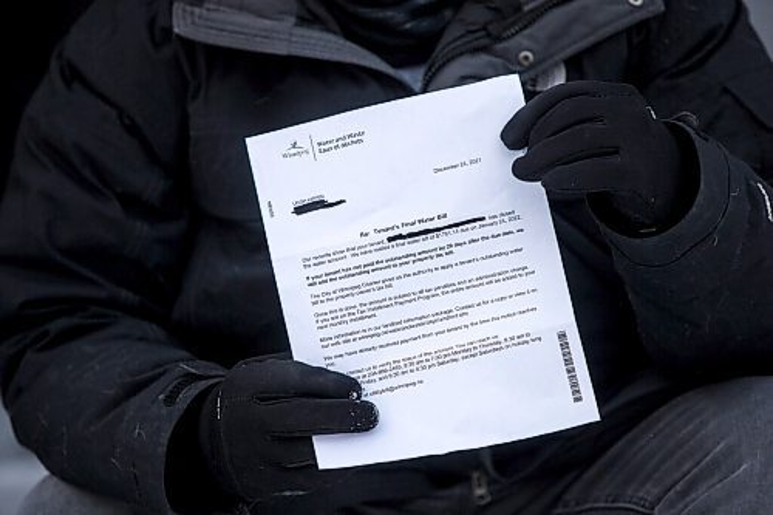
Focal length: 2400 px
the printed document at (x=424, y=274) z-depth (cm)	185.0
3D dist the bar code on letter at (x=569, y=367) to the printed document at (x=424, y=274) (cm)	13.5
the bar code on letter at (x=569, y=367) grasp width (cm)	0.8
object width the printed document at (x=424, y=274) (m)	0.221
